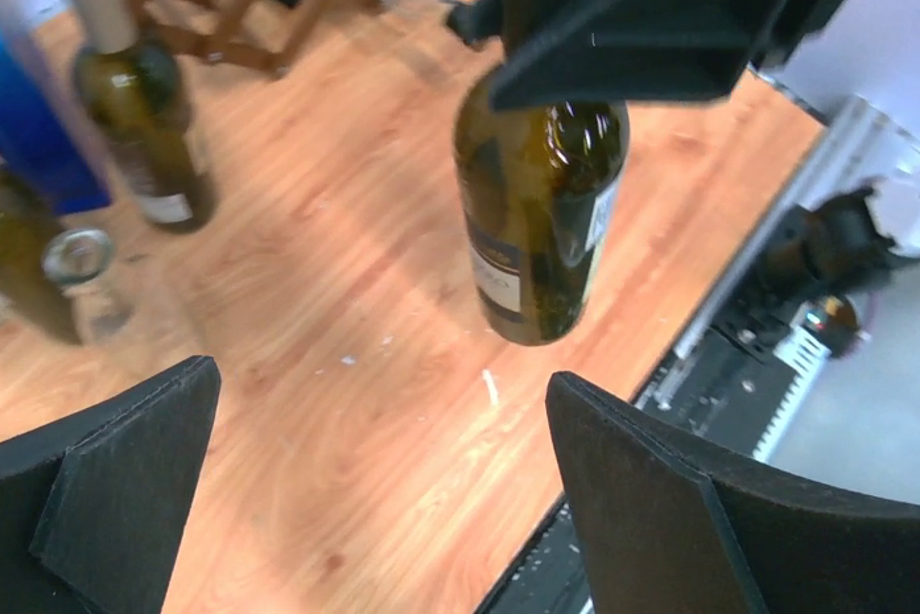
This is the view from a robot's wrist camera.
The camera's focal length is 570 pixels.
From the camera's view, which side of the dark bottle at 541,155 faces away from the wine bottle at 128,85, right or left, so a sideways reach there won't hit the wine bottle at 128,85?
right

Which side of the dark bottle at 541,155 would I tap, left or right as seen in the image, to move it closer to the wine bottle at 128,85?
right

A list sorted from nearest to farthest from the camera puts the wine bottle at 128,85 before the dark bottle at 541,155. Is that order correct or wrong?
wrong

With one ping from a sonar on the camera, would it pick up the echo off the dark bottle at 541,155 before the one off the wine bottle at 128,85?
yes

